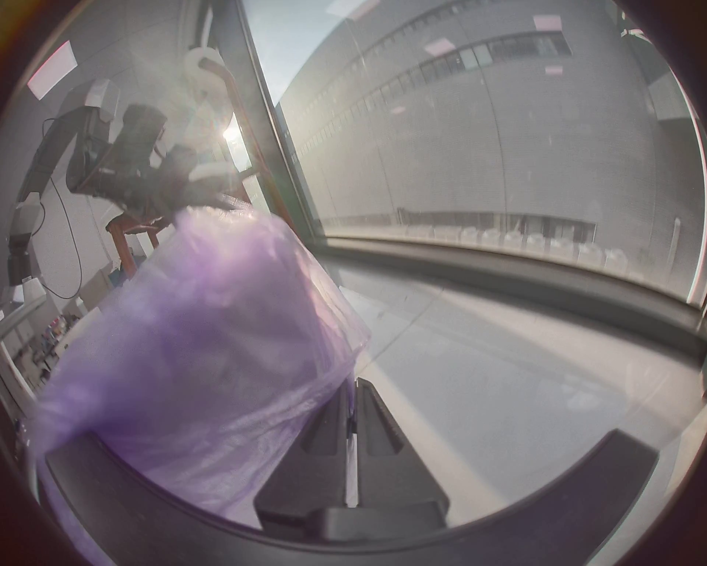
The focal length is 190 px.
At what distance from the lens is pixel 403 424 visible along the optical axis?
0.207 m

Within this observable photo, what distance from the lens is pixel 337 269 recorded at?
0.646 meters
